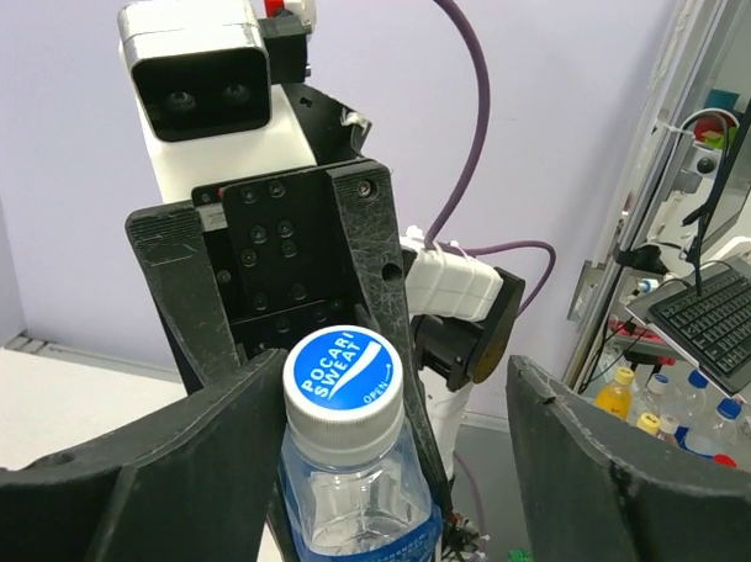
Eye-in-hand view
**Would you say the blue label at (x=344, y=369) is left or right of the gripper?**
left

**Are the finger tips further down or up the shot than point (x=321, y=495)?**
up

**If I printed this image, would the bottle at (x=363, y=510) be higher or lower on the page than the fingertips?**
lower

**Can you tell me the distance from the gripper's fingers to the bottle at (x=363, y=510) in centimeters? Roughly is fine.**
roughly 4 cm

